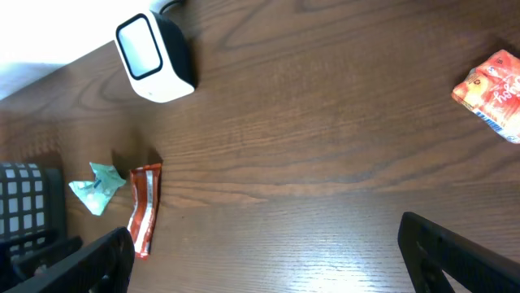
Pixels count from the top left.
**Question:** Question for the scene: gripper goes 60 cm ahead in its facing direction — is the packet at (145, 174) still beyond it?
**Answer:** no

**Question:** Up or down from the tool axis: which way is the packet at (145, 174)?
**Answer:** down

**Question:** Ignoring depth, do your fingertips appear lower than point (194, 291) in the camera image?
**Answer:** no

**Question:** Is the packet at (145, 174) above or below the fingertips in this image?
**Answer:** above

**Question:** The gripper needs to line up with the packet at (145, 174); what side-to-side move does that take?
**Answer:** 20.8 cm to the left

